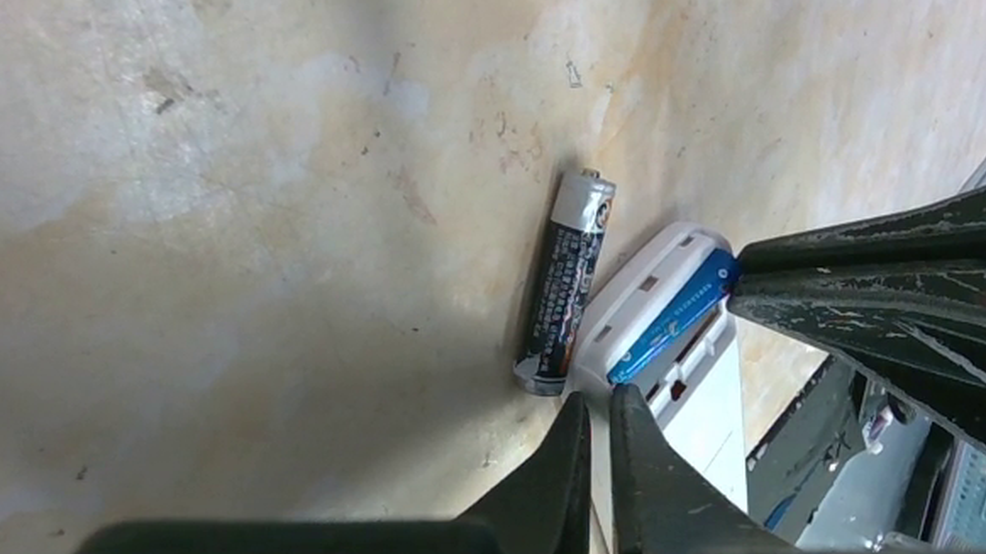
How far apart sideways are the gripper tips and the dark battery seen at (585, 193), and in what direction in cm? Count right as positive.
-0.4
Along the tool's pointing axis, how far past the tip is the dark battery seen at (585, 193) in cm?
1.8
